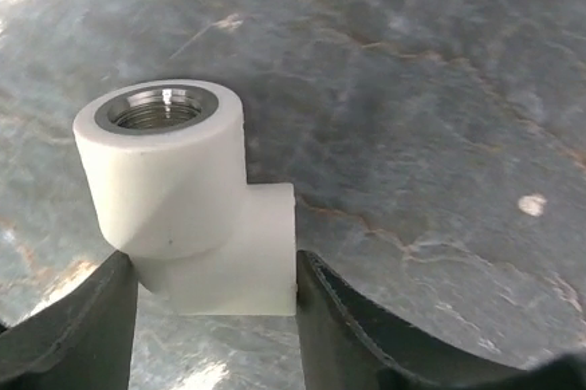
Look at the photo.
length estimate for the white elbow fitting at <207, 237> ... 6.1cm
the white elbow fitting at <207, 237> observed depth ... 12.0cm
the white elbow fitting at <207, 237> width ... 4.1cm
